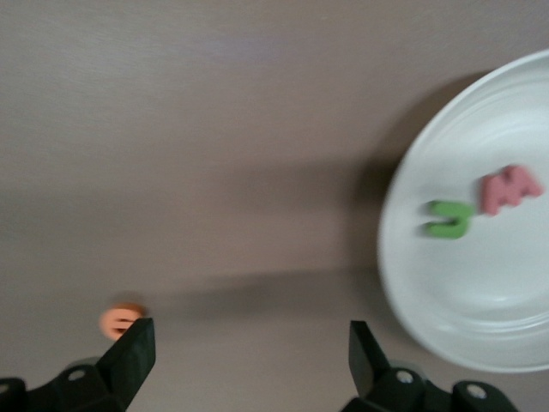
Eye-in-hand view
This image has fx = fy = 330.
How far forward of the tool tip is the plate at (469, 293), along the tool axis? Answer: 6.0cm
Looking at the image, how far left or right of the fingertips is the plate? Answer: right: 14.4cm
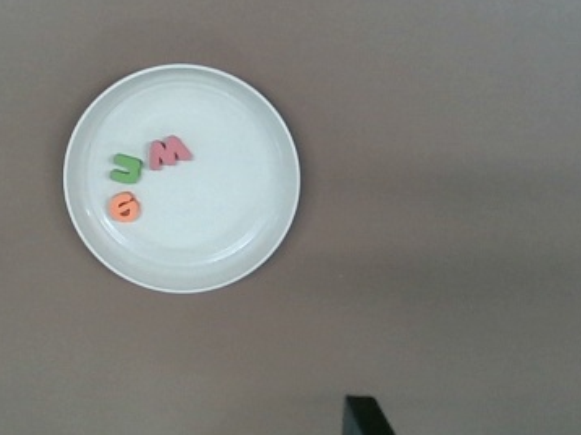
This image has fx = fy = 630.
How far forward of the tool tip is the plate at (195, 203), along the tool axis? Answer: 39.1cm
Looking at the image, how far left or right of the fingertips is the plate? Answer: right: 0.6cm
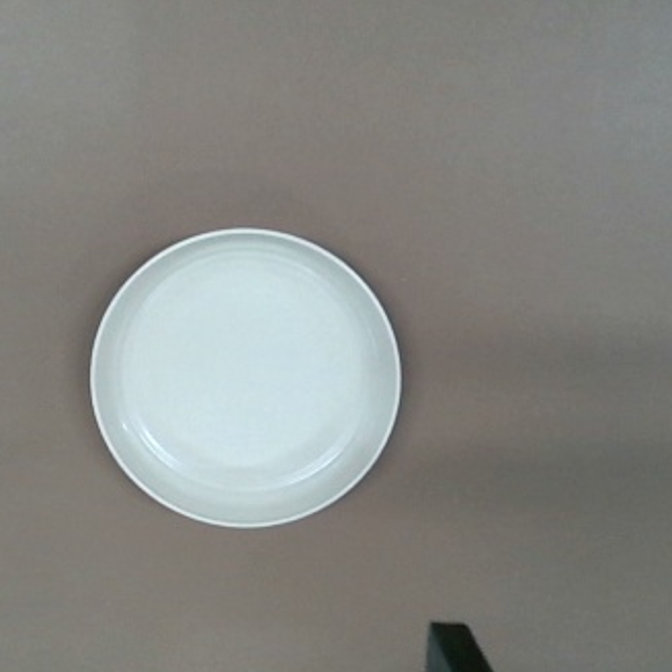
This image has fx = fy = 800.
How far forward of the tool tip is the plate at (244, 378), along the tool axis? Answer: 36.6cm
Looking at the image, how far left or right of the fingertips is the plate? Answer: right: 0.9cm
